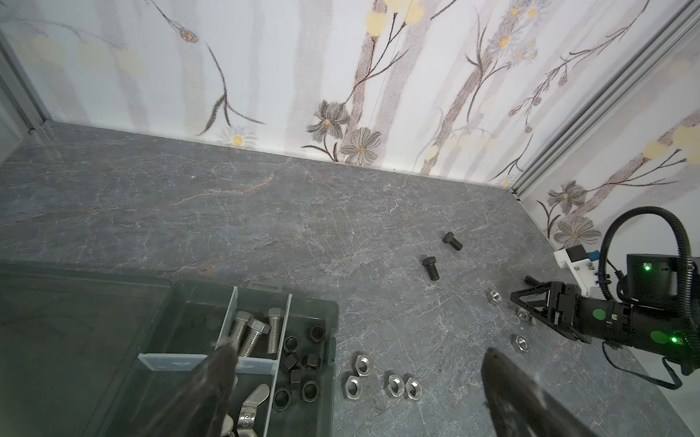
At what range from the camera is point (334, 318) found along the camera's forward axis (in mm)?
327

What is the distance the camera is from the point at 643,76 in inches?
22.32

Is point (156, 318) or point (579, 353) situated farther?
point (579, 353)

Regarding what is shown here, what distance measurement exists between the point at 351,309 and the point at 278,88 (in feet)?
1.363

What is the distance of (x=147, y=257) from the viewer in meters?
0.348

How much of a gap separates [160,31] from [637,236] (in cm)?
106.4

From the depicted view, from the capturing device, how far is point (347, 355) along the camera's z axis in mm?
343

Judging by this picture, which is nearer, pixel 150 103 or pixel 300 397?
pixel 300 397

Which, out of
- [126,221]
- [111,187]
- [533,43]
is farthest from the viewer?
[533,43]

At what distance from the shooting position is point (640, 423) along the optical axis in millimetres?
413

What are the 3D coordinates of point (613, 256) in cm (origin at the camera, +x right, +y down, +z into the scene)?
(68.4, 9.1, 61.5)

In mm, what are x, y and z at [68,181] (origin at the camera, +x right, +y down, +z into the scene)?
(-416, -52, 381)

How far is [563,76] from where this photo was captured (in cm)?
59.1

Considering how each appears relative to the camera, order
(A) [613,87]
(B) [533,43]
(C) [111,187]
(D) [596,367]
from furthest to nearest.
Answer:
(A) [613,87] > (B) [533,43] > (D) [596,367] > (C) [111,187]

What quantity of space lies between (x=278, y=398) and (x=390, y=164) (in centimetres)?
55.3

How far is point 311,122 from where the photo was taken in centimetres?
55.7

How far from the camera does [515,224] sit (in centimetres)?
68.2

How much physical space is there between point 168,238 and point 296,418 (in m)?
0.290

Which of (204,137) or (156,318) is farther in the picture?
(204,137)

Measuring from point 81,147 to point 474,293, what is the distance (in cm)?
73.1

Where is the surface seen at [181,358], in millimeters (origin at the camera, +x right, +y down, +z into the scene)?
(-162, 126, 246)

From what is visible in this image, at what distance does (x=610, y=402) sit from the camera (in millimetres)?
419

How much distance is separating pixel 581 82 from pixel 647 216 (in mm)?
345
